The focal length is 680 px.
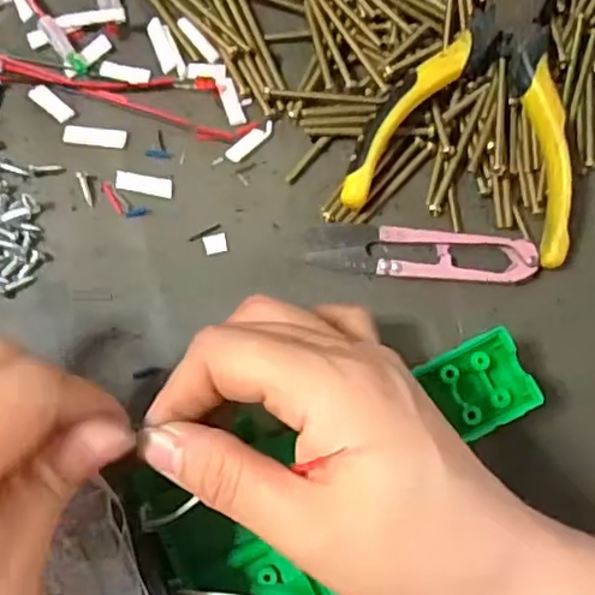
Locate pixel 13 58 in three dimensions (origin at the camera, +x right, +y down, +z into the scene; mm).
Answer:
(-119, -99, 301)

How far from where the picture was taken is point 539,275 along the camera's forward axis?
301mm

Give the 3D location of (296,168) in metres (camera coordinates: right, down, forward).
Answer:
(0.000, -0.054, 0.301)

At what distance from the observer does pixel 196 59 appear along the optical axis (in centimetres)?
31.0

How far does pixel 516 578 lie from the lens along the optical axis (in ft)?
0.56

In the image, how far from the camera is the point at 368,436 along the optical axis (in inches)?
6.66

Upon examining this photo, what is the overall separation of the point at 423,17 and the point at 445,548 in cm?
23.9

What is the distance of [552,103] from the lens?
0.29 meters

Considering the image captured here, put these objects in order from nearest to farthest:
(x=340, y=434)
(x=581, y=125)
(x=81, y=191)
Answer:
(x=340, y=434) < (x=81, y=191) < (x=581, y=125)

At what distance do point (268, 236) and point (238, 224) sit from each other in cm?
1.4

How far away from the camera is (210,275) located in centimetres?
28.5

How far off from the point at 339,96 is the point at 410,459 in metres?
0.19

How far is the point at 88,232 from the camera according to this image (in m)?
0.29

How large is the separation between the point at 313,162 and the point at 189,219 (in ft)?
0.20

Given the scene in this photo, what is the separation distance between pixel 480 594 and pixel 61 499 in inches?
4.43

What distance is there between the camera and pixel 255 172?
301mm

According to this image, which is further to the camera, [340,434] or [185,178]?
[185,178]

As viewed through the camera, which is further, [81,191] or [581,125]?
[581,125]

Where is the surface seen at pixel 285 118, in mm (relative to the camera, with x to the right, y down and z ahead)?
(-5, -76, 307)

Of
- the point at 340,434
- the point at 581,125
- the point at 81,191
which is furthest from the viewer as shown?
the point at 581,125

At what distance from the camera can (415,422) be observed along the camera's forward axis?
0.570 ft

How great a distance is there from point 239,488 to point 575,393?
0.18 metres
